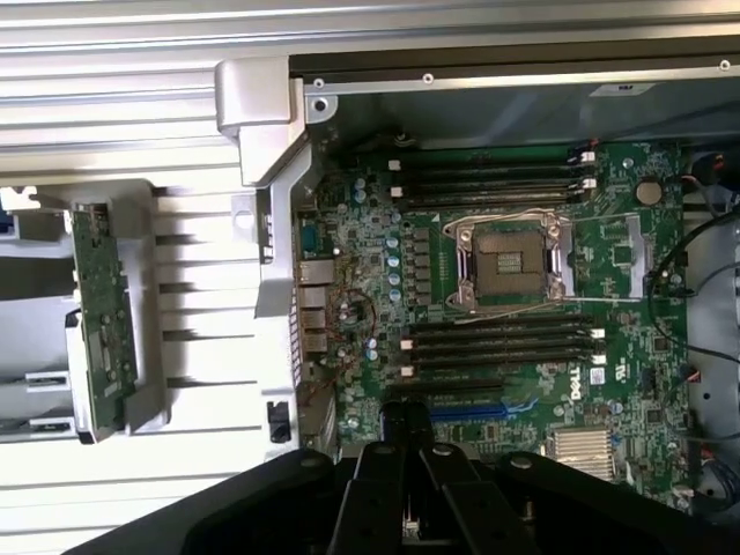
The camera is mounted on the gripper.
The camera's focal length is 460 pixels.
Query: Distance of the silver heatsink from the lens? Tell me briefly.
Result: Depth: 0.36 metres.
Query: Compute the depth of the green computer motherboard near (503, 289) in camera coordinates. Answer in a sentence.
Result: It's 0.36 metres away.
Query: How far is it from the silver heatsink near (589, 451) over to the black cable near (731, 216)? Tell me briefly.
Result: Just about 0.21 metres.
